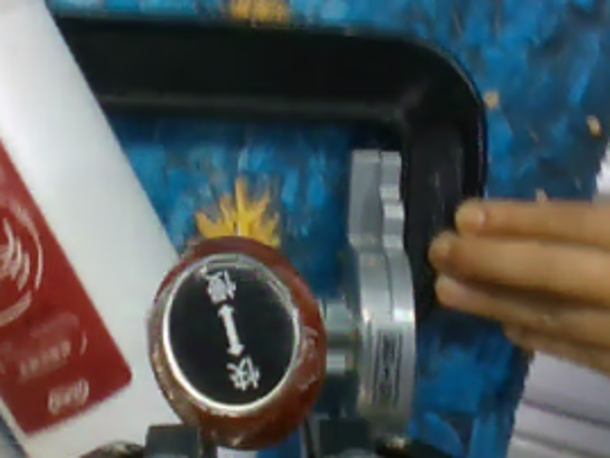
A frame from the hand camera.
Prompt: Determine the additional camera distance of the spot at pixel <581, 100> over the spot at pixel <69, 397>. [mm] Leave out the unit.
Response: 102

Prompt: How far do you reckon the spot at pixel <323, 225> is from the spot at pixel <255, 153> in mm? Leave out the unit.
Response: 47

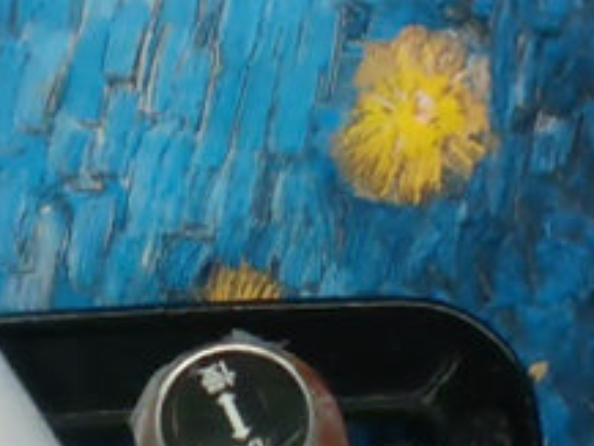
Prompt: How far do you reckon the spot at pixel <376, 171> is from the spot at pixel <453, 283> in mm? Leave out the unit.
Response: 51

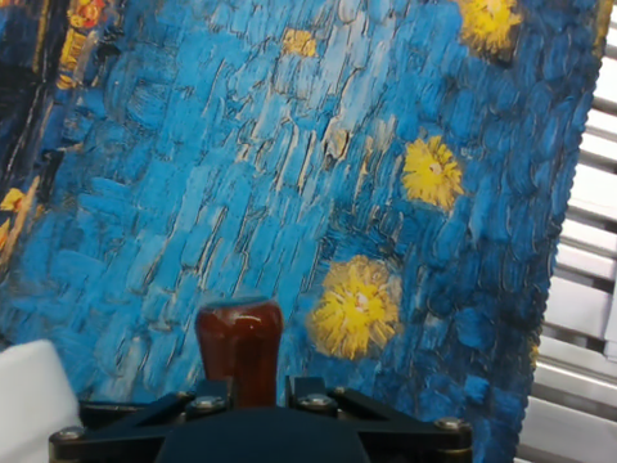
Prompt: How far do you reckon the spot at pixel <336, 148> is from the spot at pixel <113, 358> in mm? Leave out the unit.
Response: 198

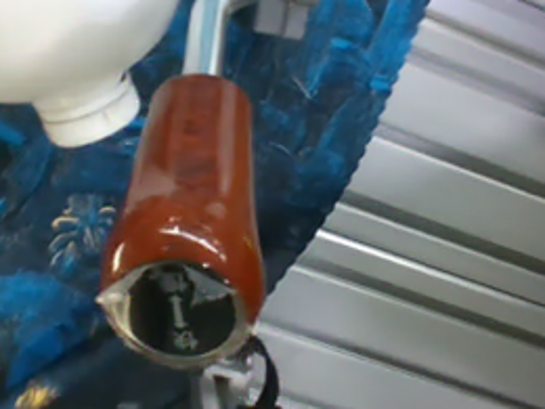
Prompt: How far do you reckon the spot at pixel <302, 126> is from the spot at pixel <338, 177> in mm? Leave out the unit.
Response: 32

